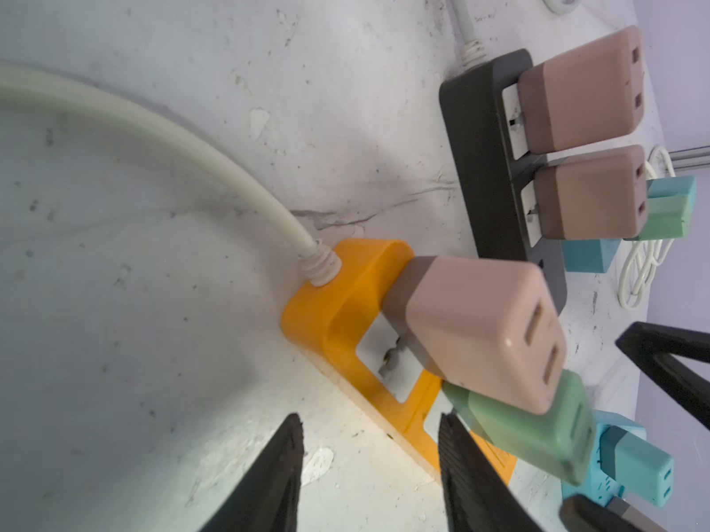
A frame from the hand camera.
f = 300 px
Distance of the point at (315, 292) from the lens? Roughly 10.8 cm
what depth is the point at (217, 117) at Roughly 10.1 cm
Give me the range from the camera to the point at (329, 185). Roughly 12.6 cm
What's the distance from my viewpoint to the point at (510, 431)? Roughly 10.3 cm
Depth of the point at (214, 248) from the viewer? Roughly 10.2 cm
Depth of the point at (450, 139) from the viewer? Roughly 16.7 cm
What's the z-distance of the point at (517, 267) from the camera? Roughly 7.7 cm
Quick check: how far is the point at (214, 248) from the point at (450, 139)? Roughly 13.5 cm
